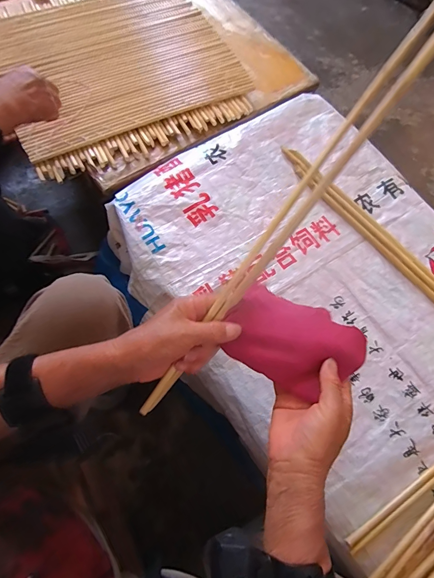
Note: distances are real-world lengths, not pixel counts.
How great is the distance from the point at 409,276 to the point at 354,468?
11.92 inches

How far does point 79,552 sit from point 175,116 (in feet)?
2.30

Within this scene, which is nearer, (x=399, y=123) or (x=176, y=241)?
(x=176, y=241)

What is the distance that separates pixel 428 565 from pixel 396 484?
85 millimetres

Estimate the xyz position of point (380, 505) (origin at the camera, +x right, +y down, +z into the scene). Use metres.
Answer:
(0.202, 0.269, 0.427)

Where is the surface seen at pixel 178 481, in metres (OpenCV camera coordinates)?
(-0.073, 0.368, 0.669)

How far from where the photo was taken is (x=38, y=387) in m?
0.30

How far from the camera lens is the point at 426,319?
0.54 meters

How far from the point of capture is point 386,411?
479 millimetres

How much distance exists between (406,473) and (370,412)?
83mm

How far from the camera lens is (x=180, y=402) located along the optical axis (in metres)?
0.76

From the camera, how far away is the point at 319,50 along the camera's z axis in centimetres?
112.5

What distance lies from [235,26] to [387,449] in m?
0.93

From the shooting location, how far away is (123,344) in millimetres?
321

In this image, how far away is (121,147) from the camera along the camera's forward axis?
69.3 cm

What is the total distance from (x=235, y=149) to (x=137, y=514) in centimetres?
67.2

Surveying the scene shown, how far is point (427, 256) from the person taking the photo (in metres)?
0.57

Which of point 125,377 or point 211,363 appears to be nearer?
point 125,377

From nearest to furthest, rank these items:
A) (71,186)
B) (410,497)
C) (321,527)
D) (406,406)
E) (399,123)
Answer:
(321,527)
(410,497)
(406,406)
(71,186)
(399,123)

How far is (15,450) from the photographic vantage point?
32.3cm

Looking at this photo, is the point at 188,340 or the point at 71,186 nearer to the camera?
the point at 188,340

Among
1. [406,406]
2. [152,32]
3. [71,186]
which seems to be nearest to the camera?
[406,406]

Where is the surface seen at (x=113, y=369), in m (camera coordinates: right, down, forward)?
(-0.092, 0.072, 0.317)
